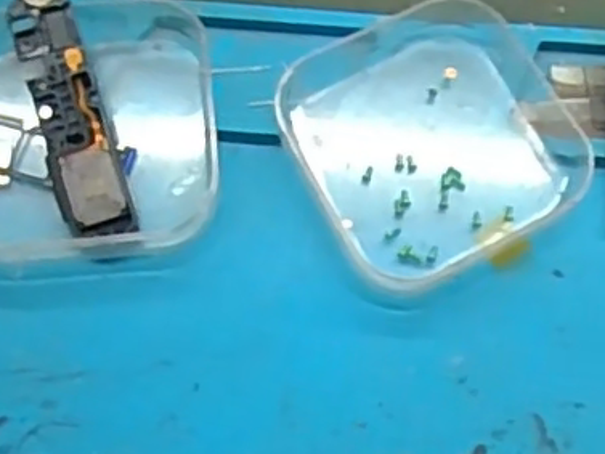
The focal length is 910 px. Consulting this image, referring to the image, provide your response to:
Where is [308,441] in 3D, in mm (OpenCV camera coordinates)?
(1, 46, 198)

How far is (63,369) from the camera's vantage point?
205 mm

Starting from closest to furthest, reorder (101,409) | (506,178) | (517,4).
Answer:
1. (101,409)
2. (506,178)
3. (517,4)

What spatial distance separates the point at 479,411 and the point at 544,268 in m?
0.038

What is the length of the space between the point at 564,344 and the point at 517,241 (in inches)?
1.03

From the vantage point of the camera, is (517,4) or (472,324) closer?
(472,324)

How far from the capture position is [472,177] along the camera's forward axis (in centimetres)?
22.1

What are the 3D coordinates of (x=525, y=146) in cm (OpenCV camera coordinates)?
(5.6, -2.0, 22.4)

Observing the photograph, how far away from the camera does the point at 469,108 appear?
228 mm

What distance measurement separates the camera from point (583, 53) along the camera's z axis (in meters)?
0.242

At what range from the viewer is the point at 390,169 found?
0.728 ft

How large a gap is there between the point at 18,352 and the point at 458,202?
10.7cm

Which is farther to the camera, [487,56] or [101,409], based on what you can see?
[487,56]

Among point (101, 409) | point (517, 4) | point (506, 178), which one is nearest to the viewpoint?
point (101, 409)

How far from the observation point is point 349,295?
211 millimetres

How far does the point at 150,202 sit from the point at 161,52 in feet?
0.140

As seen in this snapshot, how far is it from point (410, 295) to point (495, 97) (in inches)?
2.26

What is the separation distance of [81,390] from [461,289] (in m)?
0.088

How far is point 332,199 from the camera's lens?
0.718 ft

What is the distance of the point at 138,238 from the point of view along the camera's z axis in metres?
0.215

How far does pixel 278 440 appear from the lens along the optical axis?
197 millimetres

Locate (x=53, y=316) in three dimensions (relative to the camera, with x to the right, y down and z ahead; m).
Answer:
(-0.056, 0.020, 0.210)
